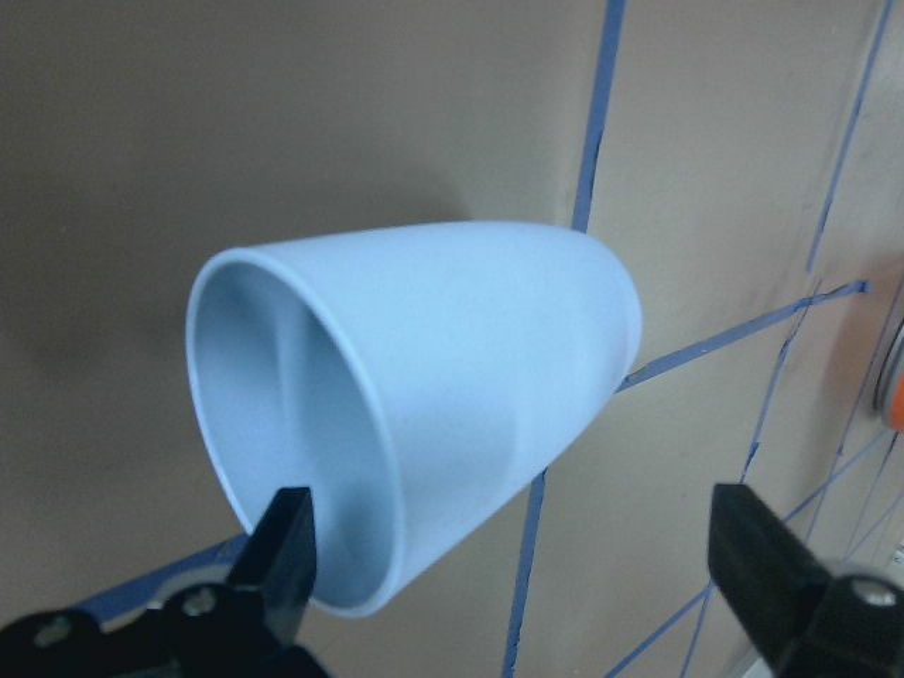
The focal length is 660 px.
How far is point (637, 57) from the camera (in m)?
0.236
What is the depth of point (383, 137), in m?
0.178
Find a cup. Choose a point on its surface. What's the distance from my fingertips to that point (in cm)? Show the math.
Where the fingertips would meet: at (510, 497), depth ≈ 15.9 cm
Cup: at (403, 370), depth ≈ 12.2 cm
Forward = object depth - fingertip depth = 12.2 - 15.9 = -3.7 cm
Right of the fingertips ≈ -2.3 cm
Down from the fingertips ≈ -3.2 cm
Distance = √(forward² + right² + down²) = √((-3.7)² + (-2.3)² + (-3.2)²) = 5.4 cm
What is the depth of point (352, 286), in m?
0.124
